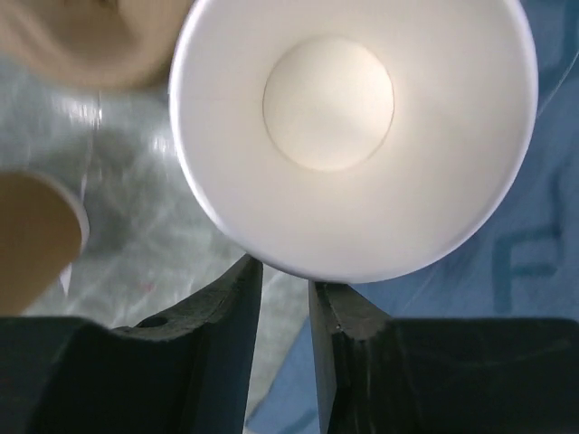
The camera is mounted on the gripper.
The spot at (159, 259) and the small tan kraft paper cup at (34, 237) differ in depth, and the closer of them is the small tan kraft paper cup at (34, 237).
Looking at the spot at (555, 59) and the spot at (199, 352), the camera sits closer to the spot at (199, 352).
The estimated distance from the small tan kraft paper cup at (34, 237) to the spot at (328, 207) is 0.145 m.
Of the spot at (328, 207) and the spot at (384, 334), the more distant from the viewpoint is the spot at (328, 207).
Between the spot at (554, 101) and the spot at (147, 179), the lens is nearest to the spot at (554, 101).
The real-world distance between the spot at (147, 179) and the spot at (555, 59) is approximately 0.219 m.
